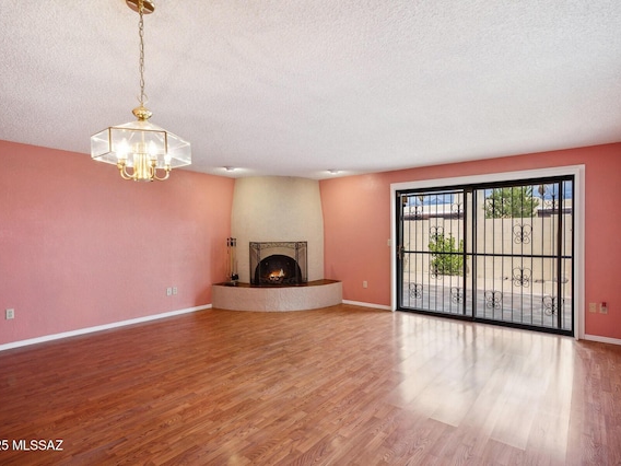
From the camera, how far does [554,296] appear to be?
463 centimetres

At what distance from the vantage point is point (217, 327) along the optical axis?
4.98 meters

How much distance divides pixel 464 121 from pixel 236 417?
3.27 metres

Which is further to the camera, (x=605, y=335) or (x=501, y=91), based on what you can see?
(x=605, y=335)

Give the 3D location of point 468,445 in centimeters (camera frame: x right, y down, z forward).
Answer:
(100, 135, 215)

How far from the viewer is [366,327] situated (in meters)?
4.89

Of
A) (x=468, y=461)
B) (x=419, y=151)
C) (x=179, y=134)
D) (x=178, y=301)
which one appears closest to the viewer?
(x=468, y=461)

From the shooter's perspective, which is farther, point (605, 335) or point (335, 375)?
point (605, 335)

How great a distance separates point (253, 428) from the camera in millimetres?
2389

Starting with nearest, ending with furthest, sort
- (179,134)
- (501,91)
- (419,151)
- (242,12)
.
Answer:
1. (242,12)
2. (501,91)
3. (179,134)
4. (419,151)

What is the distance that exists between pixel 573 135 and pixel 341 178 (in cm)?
374

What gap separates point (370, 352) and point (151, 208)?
4.00 metres

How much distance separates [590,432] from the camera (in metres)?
2.26

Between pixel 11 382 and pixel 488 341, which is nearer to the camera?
pixel 11 382

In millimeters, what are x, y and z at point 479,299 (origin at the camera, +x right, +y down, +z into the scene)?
(2952, 1156, 5906)

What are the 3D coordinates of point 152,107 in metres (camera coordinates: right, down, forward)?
(-1.35, -1.07, 2.96)

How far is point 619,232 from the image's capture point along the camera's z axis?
395cm

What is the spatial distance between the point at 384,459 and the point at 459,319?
3681 millimetres

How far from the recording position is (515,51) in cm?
200

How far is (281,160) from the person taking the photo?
5074mm

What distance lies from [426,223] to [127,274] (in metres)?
4.80

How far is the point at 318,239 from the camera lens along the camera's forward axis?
686cm

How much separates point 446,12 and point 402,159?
11.1 ft
